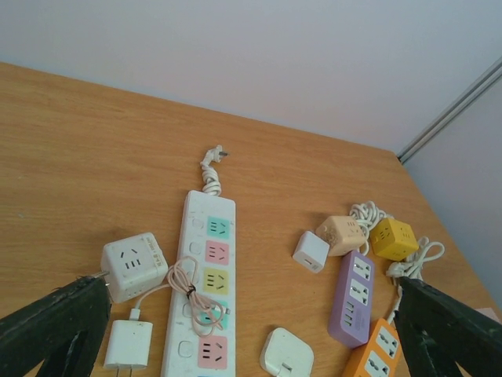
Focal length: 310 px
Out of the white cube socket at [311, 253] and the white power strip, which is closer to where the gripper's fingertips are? the white power strip
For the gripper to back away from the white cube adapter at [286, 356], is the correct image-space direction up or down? up
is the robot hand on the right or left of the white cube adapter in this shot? left
